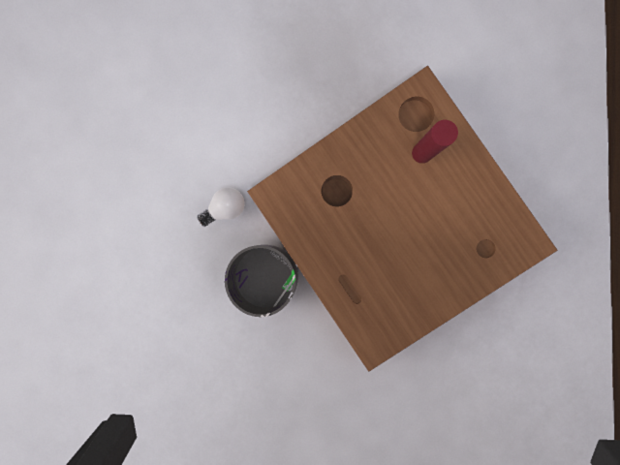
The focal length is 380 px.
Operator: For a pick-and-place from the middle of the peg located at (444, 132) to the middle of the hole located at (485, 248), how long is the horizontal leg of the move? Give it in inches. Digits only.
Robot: 3.9
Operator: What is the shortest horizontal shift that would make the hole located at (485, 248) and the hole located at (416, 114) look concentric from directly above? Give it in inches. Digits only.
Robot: 5.1
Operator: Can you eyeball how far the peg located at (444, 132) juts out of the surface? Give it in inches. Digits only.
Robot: 2.7
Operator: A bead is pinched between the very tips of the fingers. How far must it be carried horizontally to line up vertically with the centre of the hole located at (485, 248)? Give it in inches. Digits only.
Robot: 4.9
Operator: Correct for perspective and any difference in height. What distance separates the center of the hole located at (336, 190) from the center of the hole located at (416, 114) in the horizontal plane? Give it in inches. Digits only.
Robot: 3.7
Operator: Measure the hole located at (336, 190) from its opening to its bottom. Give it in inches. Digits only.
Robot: 0.9
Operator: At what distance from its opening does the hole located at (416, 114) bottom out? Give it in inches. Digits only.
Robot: 0.4
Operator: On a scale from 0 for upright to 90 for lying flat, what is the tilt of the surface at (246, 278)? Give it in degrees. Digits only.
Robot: 90
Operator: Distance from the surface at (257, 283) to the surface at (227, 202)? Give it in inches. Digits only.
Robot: 3.3
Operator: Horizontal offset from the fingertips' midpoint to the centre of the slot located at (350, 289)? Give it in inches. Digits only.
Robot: 0.3
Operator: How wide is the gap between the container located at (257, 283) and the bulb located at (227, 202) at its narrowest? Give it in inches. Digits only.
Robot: 1.2
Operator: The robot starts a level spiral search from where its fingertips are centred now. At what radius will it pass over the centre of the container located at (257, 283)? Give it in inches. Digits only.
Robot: 3.0
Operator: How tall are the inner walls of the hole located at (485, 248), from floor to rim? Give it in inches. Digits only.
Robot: 0.2
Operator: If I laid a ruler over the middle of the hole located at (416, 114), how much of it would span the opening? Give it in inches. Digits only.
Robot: 1.2
